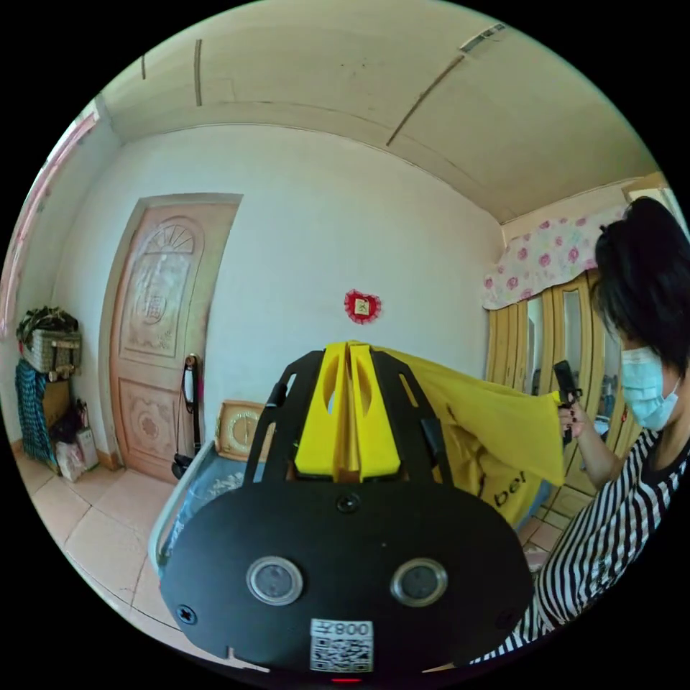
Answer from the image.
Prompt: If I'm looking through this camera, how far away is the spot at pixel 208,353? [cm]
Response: It's roughly 137.1 centimetres from the lens.

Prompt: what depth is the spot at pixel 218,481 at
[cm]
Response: Somewhere near 99.6 centimetres.

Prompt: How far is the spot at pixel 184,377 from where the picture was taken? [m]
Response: Maybe 1.328 metres.

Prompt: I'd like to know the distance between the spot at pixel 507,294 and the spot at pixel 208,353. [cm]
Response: Best guess: 324.2 centimetres.

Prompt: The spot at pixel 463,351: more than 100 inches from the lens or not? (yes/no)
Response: no

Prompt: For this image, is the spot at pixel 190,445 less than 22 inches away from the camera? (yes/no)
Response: no

